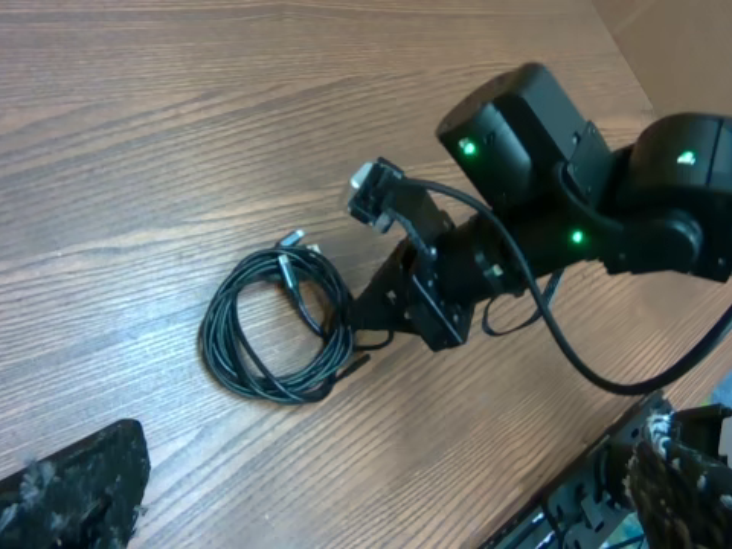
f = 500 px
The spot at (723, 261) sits 24 centimetres from the camera.
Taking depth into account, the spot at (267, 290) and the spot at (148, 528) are 20 centimetres apart.
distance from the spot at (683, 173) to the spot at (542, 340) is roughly 35 centimetres
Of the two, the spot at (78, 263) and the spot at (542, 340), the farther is the spot at (542, 340).
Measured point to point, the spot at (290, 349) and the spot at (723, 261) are 32 centimetres apart.
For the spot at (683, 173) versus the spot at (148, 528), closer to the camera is the spot at (683, 173).
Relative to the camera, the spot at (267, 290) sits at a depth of 44 centimetres.
